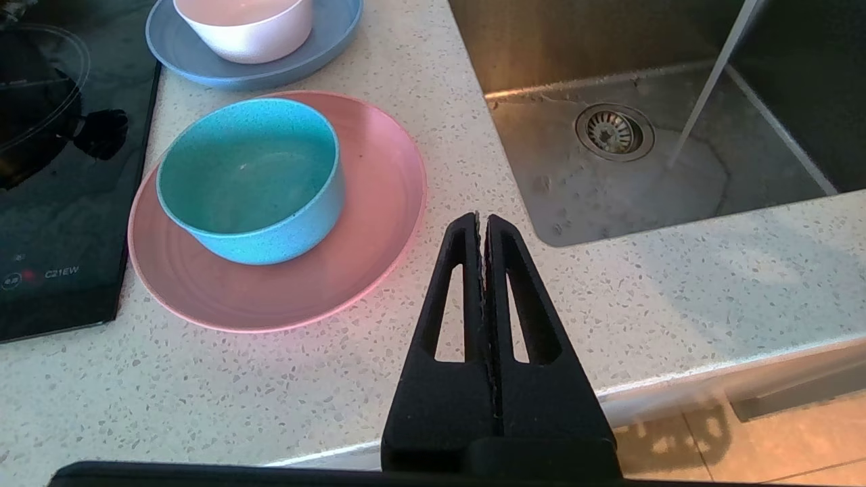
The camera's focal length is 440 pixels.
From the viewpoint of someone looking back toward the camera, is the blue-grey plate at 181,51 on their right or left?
right
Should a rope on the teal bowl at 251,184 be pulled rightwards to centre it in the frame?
yes
